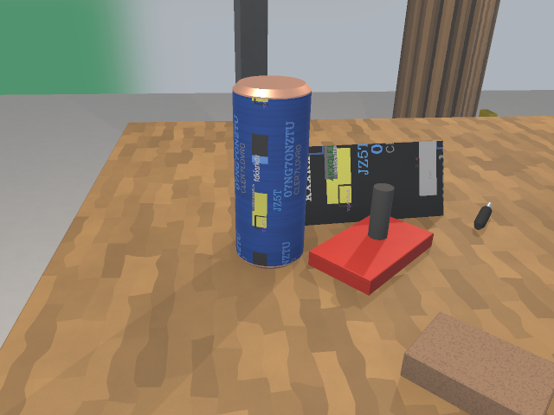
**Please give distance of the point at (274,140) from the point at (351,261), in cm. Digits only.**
10.6

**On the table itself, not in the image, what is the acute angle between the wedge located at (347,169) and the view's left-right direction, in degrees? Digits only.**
10

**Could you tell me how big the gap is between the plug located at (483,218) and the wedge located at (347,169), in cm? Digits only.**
2.8

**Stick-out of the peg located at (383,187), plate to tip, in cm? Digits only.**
4.2

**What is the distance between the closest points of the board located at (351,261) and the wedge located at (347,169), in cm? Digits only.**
0.5

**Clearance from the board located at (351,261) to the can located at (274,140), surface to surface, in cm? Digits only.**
0.7

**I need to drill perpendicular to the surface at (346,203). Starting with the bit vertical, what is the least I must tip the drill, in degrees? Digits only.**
69

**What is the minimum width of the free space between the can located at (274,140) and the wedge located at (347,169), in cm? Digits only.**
1.6

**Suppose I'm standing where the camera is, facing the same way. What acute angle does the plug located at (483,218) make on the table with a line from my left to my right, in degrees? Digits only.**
58

